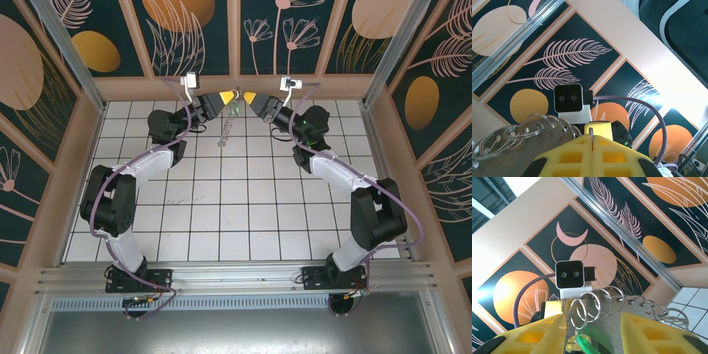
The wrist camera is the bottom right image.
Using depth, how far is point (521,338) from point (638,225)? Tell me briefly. The straight-line distance between point (521,338) and point (638,225) is 68.0 centimetres.
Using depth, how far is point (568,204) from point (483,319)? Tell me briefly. The straight-line distance between point (568,204) and point (483,319) is 69.9 centimetres.
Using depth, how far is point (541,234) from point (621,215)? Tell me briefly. The straight-line distance between point (541,234) and point (621,215) is 40.9 centimetres.
